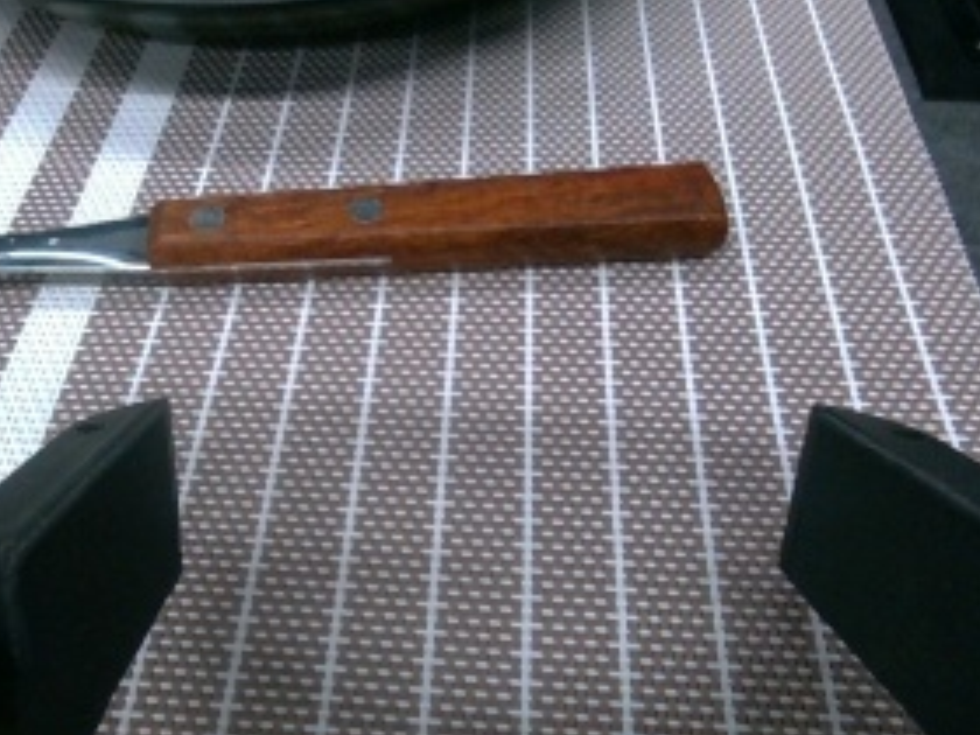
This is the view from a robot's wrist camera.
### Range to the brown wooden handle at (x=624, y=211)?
0.128 metres

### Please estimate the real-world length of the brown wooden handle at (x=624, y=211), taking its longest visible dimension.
0.098 metres

